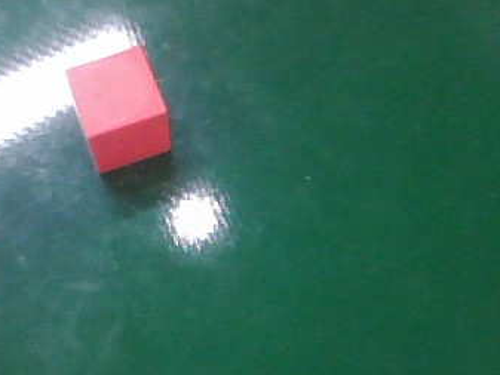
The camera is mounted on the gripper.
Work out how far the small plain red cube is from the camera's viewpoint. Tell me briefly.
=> The camera sees the small plain red cube at a depth of 29.8 cm.
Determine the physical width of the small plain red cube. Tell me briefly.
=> The real-world width of the small plain red cube is close to 3.4 cm.
